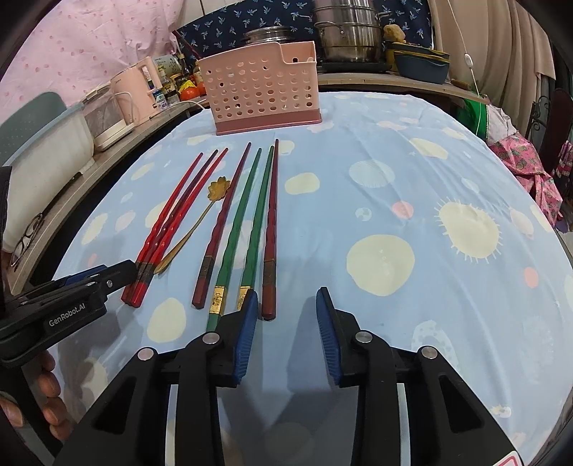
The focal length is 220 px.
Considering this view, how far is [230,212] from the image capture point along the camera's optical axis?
19.6 centimetres

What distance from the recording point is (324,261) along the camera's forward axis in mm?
145

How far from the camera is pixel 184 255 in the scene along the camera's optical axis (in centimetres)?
16.9

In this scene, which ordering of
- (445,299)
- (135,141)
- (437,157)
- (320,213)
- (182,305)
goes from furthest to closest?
(135,141) → (437,157) → (320,213) → (182,305) → (445,299)

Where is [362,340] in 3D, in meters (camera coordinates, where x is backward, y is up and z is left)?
(-0.072, -0.036, -0.027)

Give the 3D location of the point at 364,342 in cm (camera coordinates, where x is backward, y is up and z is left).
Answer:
(-7.1, -3.7, -2.8)

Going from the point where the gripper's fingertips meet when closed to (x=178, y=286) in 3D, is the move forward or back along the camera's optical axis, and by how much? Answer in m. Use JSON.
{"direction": "forward", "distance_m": 0.020}

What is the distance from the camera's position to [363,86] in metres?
0.54

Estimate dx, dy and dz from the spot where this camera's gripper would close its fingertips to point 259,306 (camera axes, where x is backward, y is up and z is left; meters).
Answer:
(-0.001, -0.003, 0.018)

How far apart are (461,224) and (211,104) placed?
1.264 ft

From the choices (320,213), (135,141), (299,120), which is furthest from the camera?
(135,141)

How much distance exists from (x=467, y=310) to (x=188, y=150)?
40.6cm

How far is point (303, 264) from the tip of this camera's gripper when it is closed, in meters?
0.03

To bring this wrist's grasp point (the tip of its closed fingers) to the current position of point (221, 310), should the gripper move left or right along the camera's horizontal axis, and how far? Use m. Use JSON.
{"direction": "left", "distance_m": 0.042}

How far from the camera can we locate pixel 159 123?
47.6cm

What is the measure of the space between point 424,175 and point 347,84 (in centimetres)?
55.2

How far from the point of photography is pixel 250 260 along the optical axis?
15.3cm

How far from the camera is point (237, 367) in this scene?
0.222 feet

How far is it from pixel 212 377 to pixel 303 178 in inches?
7.39

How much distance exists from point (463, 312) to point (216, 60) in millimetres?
416

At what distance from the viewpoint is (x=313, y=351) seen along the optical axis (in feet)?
0.35

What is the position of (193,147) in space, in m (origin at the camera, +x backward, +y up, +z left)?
(-0.329, 0.159, 0.160)

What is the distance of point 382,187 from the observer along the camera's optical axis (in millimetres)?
185

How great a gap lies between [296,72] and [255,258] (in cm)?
28.6

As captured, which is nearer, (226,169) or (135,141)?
(226,169)

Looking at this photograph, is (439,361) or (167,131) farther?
(167,131)
